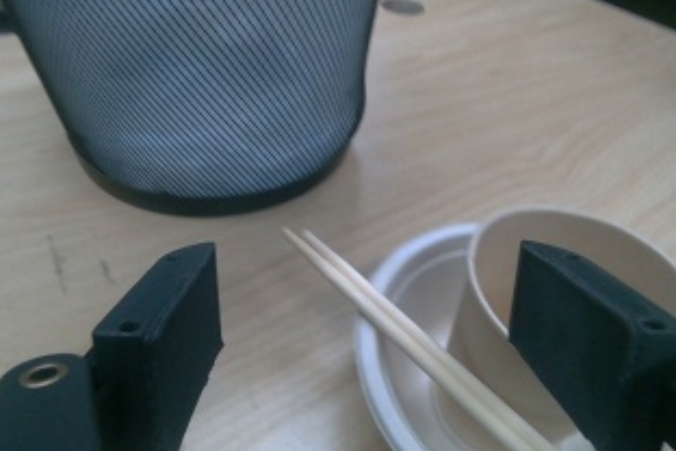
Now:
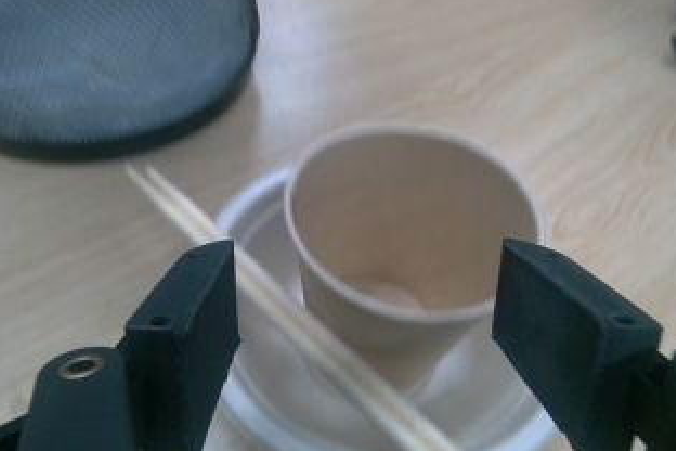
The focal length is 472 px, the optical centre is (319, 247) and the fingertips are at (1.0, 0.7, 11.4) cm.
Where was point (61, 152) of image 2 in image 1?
[190, 206]
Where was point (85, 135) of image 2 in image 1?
[214, 191]
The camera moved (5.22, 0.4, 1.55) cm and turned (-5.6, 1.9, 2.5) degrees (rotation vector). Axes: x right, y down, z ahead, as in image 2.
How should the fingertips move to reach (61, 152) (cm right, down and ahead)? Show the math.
Match in image 1: (190, 206)
Lens distortion: small
Without the rotation = (190, 206) rotated by (5.6, -1.9, -2.5) degrees = (168, 165)
Parallax in x = 168 - 61 = 107 px
Pixels from centre = 168 - 319 = -151 px
Depth = (focal length * move right - pixels from centre * move ahead) / parallax = (472 * 5.22 - (-151) * 1.55) / 107 = (2463.84 - (-234.05)) / 107 = 2697.89 / 107 = 25.2 cm
Right of the camera = (x - centre x) * depth / focal length = (61 - 319) * 25.2 / 472 = -13.8 cm
Down from the camera = (y - centre y) * depth / focal length = (152 - 247) * 25.2 / 472 = -5.1 cm
Offset = (right, down, depth) - fingertips = (-13.8, -5.1, 25.2) - (1.0, 0.7, 11.4) = (-14.8, -5.8, 13.8) cm
Is that point where the fingertips would close? no
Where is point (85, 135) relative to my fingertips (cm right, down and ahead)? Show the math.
Match in image 1: (214, 191)
Lens distortion: small
Without the rotation = (214, 191) rotated by (5.6, -1.9, -2.5) degrees = (192, 148)
Parallax in x = 192 - 85 = 107 px
Pixels from centre = 192 - 319 = -127 px
Depth = (focal length * move right - pixels from centre * move ahead) / parallax = (472 * 5.22 - (-127) * 1.55) / 107 = (2463.84 - (-196.85)) / 107 = 2660.69 / 107 = 24.9 cm
Right of the camera = (x - centre x) * depth / focal length = (85 - 319) * 24.9 / 472 = -12.3 cm
Down from the camera = (y - centre y) * depth / focal length = (135 - 247) * 24.9 / 472 = -5.9 cm
Offset = (right, down, depth) - fingertips = (-12.3, -5.9, 24.9) - (1.0, 0.7, 11.4) = (-13.3, -6.6, 13.5) cm
Is that point where the fingertips would close? no
